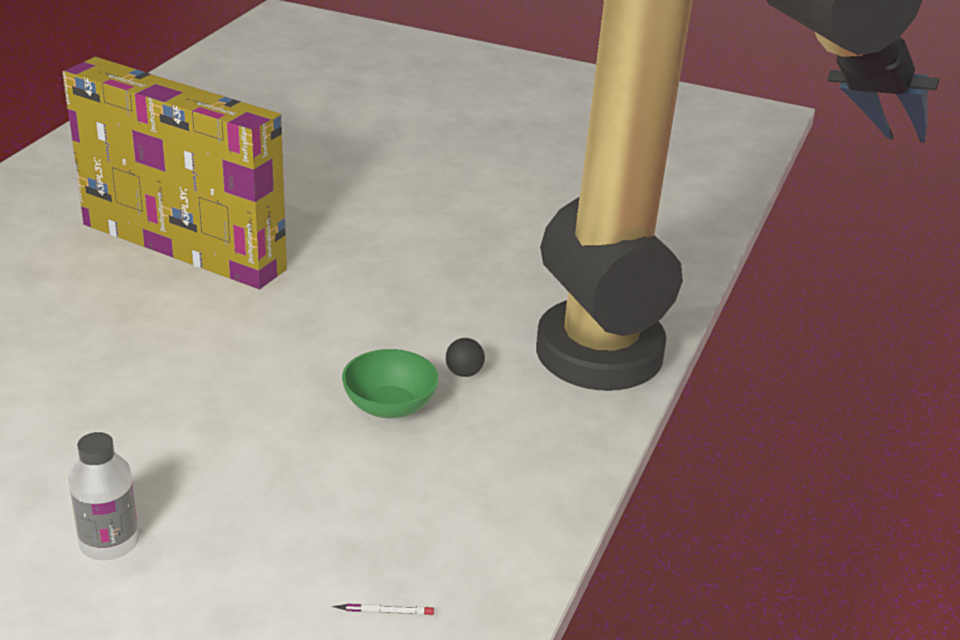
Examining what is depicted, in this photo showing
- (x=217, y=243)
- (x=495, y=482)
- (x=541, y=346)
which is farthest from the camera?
(x=217, y=243)

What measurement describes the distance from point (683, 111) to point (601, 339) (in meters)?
0.727

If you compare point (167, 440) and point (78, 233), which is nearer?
point (167, 440)

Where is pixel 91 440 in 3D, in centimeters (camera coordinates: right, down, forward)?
(-33.4, 10.4, 114.3)

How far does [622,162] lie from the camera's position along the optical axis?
130.9 centimetres

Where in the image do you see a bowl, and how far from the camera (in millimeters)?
[390, 382], 1412 millimeters

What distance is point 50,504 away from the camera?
4.063ft

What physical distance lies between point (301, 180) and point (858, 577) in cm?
126.8

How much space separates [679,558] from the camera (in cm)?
239.9

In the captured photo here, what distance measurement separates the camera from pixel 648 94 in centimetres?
127.0

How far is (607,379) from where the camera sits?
1416 millimetres

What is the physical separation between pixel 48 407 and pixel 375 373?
33.6 cm

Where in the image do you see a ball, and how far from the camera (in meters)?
(465, 357), 1.410 meters

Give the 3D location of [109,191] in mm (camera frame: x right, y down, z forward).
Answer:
(-449, -156, 1612)

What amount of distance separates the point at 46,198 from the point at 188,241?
10.26 inches

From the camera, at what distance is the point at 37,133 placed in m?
3.683

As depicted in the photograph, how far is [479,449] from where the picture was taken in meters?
1.336

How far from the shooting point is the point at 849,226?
3465mm

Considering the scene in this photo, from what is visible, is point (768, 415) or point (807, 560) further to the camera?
point (768, 415)
